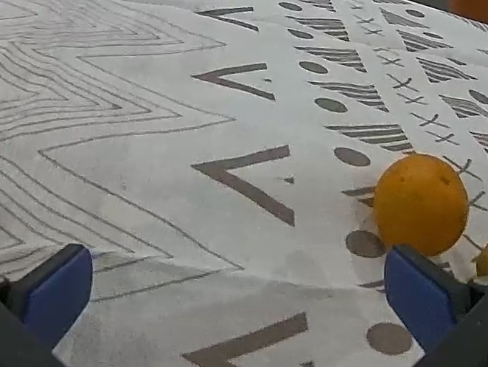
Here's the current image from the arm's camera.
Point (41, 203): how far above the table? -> 0.0 cm
